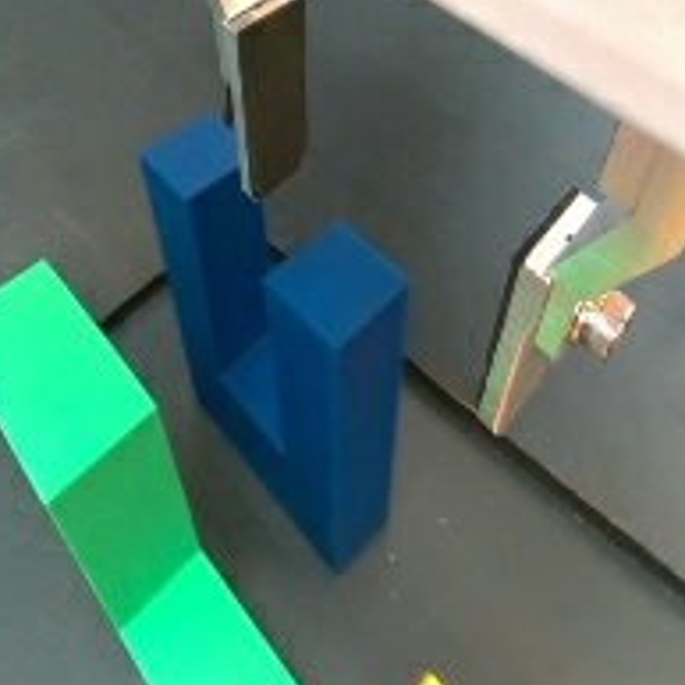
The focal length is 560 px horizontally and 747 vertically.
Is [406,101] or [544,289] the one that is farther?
[406,101]

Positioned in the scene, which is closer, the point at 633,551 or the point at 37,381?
the point at 37,381

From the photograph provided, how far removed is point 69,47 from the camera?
0.921 feet

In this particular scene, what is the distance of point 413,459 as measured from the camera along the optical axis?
0.815 ft

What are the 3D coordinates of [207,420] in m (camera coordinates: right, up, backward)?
(-0.063, -0.028, -0.259)

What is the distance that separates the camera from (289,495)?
0.723 ft

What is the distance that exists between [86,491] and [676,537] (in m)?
0.207

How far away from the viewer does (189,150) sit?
0.196 m

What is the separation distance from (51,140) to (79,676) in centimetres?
18.9

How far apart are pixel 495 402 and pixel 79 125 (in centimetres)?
24.4

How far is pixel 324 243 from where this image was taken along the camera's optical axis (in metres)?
0.169

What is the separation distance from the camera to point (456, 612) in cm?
21.1

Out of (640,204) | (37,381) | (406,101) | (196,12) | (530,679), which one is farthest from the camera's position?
(196,12)

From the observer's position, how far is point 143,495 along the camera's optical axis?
0.145m

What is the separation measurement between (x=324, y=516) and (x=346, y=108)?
167mm

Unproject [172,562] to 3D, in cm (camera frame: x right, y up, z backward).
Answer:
(-5.2, -5.0, -16.7)

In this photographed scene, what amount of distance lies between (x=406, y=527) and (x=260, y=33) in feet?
0.497

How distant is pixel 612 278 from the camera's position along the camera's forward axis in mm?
102

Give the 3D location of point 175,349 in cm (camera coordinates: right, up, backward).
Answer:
(-8.5, -0.3, -28.3)

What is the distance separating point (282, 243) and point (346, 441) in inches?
6.04

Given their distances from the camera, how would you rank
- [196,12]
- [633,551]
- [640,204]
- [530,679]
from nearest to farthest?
[640,204] < [530,679] < [633,551] < [196,12]

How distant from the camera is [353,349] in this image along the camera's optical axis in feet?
0.500
